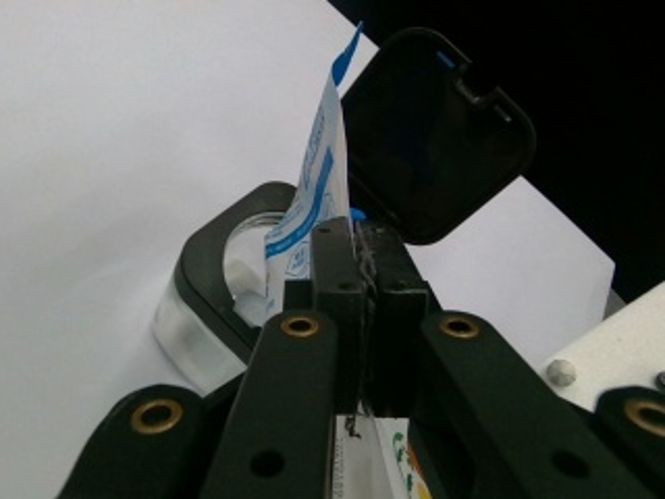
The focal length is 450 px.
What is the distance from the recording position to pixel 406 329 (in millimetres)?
83

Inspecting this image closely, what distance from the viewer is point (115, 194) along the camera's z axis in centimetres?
25.1

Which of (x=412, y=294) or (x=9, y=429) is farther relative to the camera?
(x=9, y=429)

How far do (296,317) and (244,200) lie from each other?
12.2 centimetres

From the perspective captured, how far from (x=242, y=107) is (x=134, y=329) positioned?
18.5 centimetres

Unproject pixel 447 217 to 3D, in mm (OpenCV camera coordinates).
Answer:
(49, -14, 196)

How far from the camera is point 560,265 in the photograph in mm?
421

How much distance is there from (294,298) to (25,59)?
0.280 metres

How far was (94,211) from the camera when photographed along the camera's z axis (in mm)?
241

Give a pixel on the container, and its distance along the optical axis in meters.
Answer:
(215, 302), 0.162 meters

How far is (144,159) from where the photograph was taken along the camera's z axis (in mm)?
271

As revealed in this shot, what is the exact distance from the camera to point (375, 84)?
0.614 ft

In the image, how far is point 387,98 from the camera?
0.615 ft

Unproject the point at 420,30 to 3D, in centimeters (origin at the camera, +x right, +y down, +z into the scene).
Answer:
(3.3, -8.4, 17.4)

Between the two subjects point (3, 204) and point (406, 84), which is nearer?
point (406, 84)

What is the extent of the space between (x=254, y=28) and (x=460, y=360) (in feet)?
1.260

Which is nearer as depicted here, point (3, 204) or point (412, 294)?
point (412, 294)

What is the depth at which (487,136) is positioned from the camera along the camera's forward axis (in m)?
0.178
